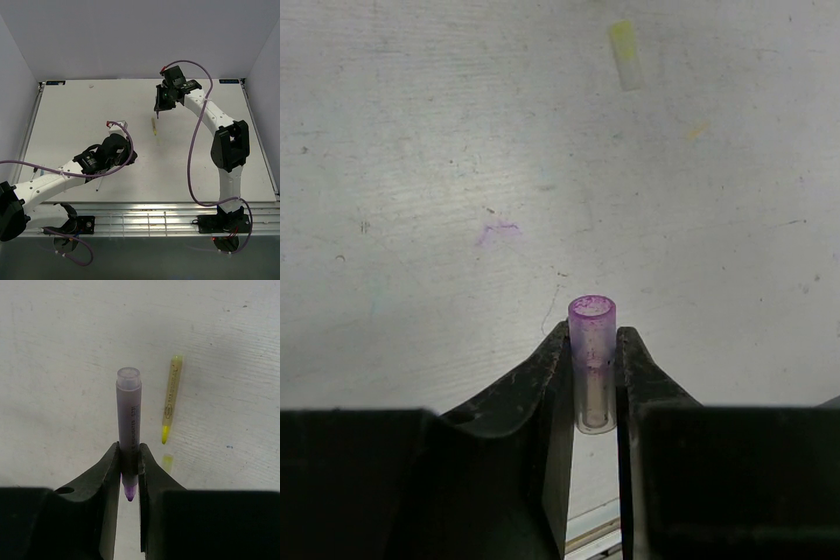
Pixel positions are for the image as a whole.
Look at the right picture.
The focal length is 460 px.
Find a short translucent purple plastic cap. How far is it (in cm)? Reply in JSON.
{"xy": [592, 321], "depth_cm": 13.0}
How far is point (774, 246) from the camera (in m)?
0.358
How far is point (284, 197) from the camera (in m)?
0.223
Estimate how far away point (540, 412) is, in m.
0.080
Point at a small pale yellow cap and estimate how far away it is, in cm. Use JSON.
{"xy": [625, 54], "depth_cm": 29.8}
